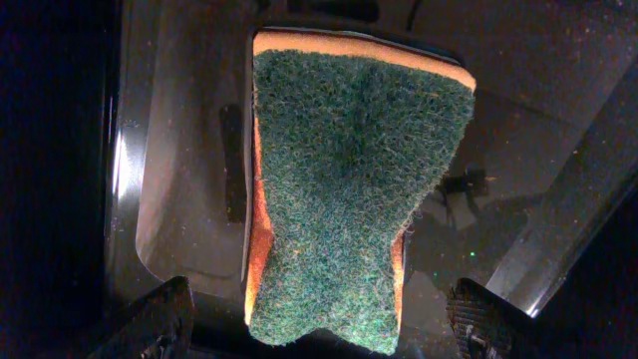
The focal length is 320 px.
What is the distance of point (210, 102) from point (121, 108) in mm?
29

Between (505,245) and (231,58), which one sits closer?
(231,58)

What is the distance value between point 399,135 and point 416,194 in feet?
0.062

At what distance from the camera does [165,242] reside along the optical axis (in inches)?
4.90

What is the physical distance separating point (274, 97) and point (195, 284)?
90 mm

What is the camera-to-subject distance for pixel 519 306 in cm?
14.1

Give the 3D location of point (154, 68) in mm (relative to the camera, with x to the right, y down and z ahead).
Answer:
(-52, -34, 99)

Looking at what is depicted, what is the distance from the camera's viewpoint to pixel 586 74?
0.100 metres

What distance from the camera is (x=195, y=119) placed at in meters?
0.105

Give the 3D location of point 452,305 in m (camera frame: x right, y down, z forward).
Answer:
(0.039, 0.038, 0.097)

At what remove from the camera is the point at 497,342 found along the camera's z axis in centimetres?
7.2

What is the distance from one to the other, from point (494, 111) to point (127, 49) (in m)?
0.116

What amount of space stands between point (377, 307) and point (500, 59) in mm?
88

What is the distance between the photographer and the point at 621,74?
0.101m

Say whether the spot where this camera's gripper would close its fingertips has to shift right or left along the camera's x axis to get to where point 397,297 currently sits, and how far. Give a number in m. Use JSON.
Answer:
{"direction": "right", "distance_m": 0.026}

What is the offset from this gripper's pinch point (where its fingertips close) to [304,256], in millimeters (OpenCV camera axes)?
(-5, -10, 8)

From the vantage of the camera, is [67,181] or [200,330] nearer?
[67,181]

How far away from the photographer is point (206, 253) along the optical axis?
12.7cm

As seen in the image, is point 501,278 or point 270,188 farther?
point 501,278

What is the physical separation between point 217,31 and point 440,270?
0.119m

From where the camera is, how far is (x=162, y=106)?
10.3 centimetres

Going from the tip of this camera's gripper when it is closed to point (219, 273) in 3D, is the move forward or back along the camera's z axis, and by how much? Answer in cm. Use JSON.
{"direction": "forward", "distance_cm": 3.5}

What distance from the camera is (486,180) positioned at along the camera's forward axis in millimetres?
115

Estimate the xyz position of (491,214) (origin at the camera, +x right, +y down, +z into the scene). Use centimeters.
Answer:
(6.4, 1.3, 12.1)

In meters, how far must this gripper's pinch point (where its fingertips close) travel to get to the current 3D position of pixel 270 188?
0.034
